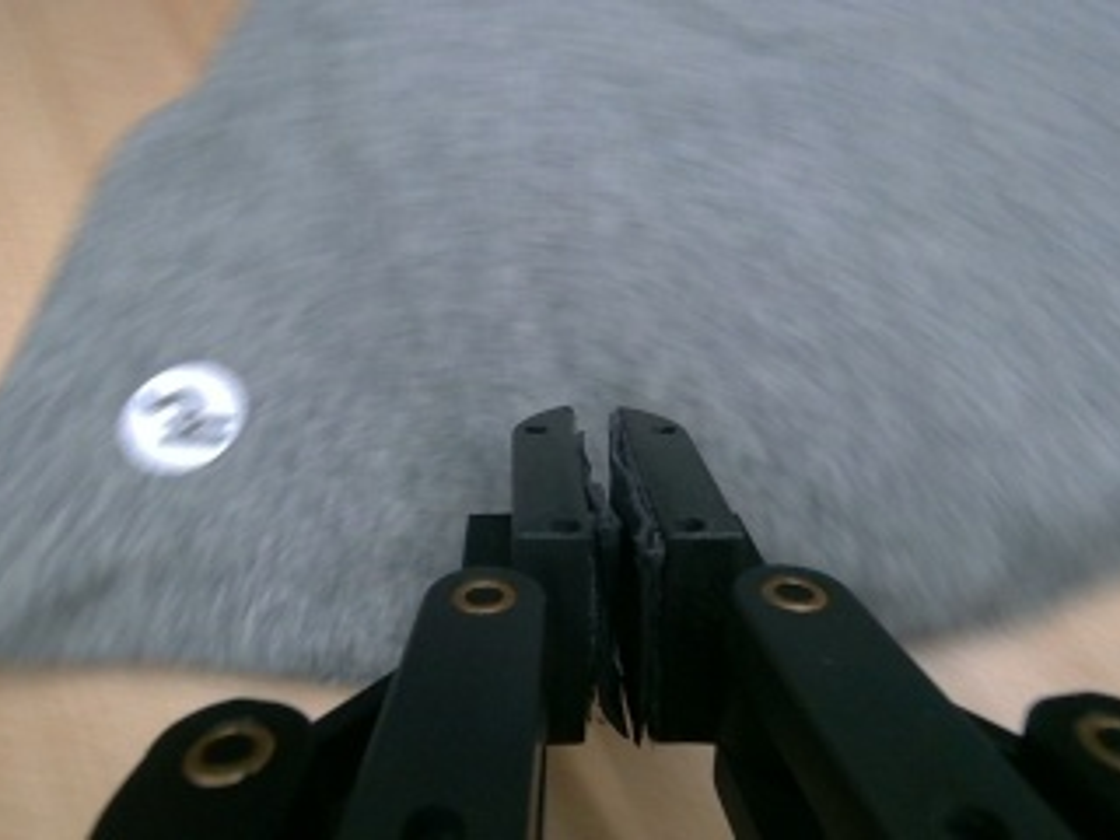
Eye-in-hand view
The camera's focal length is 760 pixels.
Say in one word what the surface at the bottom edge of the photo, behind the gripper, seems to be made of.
Wood
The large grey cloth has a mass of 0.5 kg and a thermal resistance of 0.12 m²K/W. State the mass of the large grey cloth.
The large grey cloth has a mass of 0.5 kg.
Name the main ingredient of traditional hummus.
Chickpeas
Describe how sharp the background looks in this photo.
Blurry and out of focus
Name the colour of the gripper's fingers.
Black
Is the badge at column 183, row 418 more than 40 mm in width? (yes/no)
no
